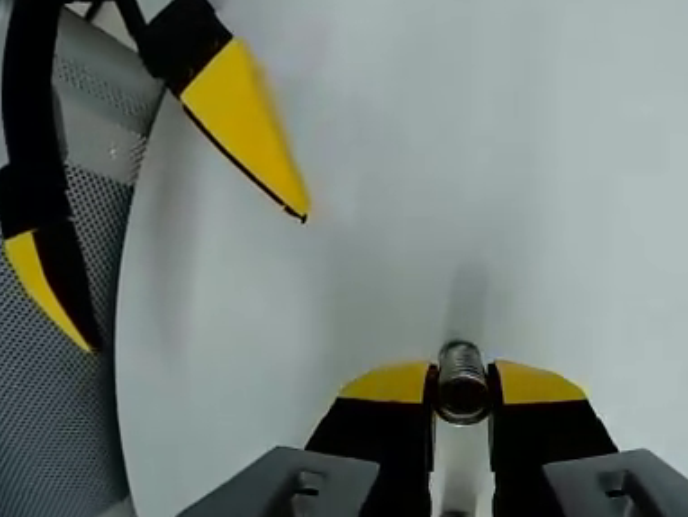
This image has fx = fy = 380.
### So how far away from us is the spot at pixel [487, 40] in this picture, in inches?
6.2 in

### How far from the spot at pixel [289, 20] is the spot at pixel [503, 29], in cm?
12.0 cm

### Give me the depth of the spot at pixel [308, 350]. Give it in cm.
16.5 cm

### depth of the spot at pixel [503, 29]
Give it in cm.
15.6 cm

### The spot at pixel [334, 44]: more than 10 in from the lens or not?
no

